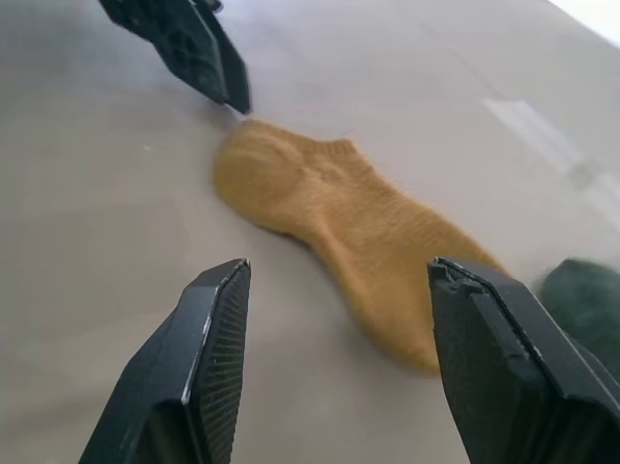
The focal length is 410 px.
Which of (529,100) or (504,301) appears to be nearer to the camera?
(504,301)

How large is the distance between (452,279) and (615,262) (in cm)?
23.7

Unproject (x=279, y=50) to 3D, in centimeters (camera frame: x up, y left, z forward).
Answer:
(14.0, 2.3, 31.2)

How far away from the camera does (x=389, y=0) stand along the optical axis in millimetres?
460

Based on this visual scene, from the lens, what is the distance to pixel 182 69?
0.236 m

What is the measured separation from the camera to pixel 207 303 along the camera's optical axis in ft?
0.243

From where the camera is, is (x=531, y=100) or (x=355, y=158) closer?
(x=355, y=158)

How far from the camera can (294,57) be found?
1.020 feet

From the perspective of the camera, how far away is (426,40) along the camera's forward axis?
0.415m

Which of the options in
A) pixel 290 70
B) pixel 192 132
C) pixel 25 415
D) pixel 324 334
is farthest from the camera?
pixel 290 70

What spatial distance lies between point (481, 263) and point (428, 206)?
53 millimetres

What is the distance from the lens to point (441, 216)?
21.6 centimetres

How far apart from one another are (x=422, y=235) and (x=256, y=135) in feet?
0.345

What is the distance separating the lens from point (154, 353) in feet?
0.213

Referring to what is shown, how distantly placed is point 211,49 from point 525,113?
288 mm

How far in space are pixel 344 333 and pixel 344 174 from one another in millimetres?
94

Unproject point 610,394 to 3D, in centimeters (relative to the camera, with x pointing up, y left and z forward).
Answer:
(-2.3, -4.3, 5.9)

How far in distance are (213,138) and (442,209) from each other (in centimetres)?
13.9

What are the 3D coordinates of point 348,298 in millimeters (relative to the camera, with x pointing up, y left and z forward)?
(-29, -17, 181)

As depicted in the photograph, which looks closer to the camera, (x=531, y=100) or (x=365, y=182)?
(x=365, y=182)

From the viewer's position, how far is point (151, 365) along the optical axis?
0.063 metres

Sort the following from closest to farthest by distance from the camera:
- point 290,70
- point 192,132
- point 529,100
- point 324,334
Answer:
point 324,334 → point 192,132 → point 290,70 → point 529,100

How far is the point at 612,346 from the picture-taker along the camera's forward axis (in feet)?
0.623
